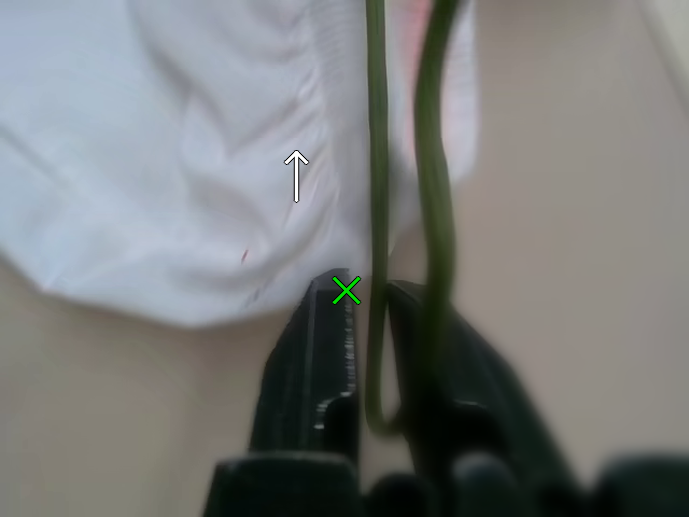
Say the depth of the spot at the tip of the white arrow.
About 11 cm
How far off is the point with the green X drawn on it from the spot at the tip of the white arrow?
About 5 cm
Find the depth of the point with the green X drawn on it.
About 8 cm
